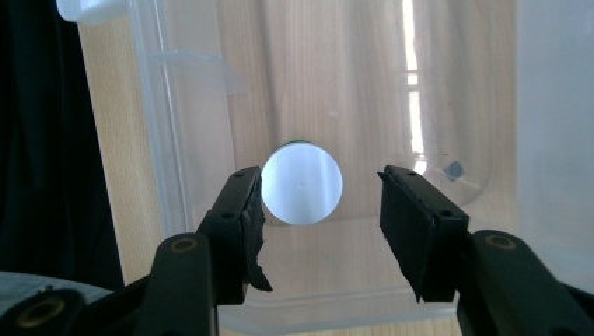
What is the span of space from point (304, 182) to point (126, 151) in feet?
0.43

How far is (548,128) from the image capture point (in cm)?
20.4

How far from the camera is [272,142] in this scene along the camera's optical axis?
20.1cm

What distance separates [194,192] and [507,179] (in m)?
0.21

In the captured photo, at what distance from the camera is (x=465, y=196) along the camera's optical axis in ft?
0.69

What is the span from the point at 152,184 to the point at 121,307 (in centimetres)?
15.7

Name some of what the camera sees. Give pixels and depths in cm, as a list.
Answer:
- cap [301,184]: 14.4 cm

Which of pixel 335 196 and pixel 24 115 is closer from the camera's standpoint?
pixel 335 196

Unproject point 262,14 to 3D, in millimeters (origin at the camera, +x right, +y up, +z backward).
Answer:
(-21, 96, -190)

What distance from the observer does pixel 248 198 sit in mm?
84

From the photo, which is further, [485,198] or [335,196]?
[485,198]

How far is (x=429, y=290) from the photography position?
75mm

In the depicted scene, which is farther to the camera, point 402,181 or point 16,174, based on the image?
point 16,174

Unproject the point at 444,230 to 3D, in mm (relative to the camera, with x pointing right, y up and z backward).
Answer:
(34, -14, -70)

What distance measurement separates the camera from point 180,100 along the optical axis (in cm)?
19.6

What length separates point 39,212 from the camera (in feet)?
0.71

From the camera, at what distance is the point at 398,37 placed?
19.4 cm

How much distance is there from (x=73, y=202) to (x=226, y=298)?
224 millimetres
